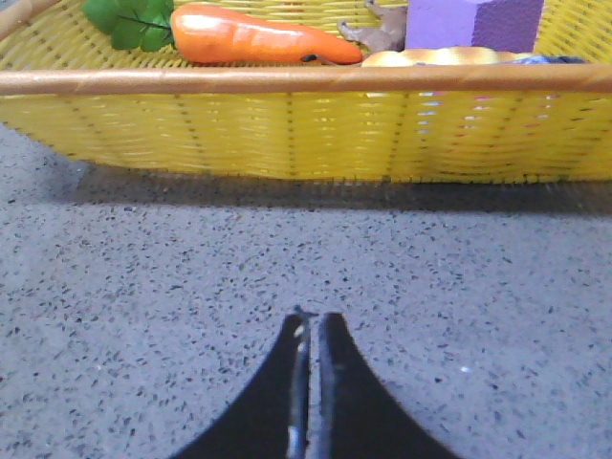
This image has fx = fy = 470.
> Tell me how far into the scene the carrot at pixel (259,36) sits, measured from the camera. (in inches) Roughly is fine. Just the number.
13
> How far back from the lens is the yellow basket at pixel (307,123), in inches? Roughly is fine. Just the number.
8
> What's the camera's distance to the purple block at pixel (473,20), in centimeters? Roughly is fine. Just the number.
28
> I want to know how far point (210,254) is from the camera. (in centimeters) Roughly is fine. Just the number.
20
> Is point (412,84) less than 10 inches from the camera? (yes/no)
yes
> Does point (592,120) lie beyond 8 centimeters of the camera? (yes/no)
yes
